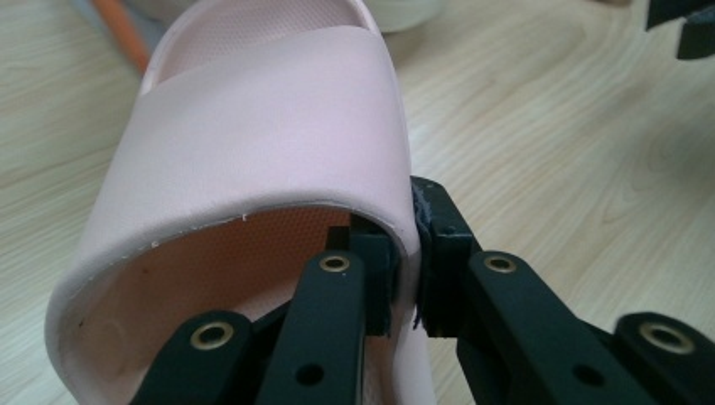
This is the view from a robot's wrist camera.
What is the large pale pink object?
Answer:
It is a slide-style slipper.
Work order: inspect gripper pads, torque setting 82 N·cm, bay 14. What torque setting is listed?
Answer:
The listed torque setting is 82 N·cm.
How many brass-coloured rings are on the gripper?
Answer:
There are four brass-coloured rings.
Which is closest to the camera between the surface at 317,262 and the surface at 51,145?
Answer:
surface at 317,262
Not the pixel distance, the real one: how far is the surface at 51,145 from the surface at 317,262? (in cm) Digits only.
Answer:
19.6
What's the range from the camera to the surface at 262,291? (in cm) Digits only.
Answer:
14.1
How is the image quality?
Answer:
Slightly soft and grainy
Which is the more distant of the pink slipper at 253,127 and the surface at 639,135?
Answer:
surface at 639,135
